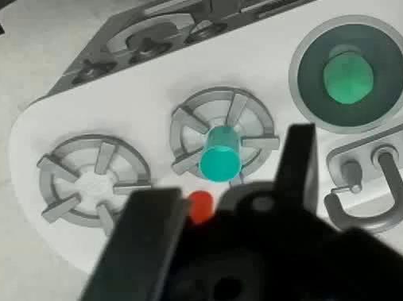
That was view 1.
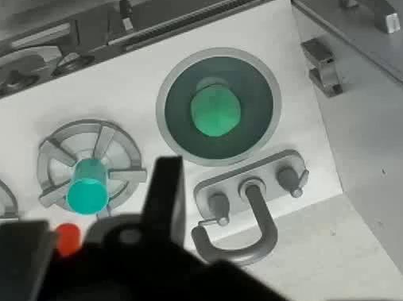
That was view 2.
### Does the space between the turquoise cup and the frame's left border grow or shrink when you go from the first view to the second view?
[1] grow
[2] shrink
2

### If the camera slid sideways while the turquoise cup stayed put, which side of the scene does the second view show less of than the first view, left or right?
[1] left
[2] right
1

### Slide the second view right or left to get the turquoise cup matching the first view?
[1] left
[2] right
2

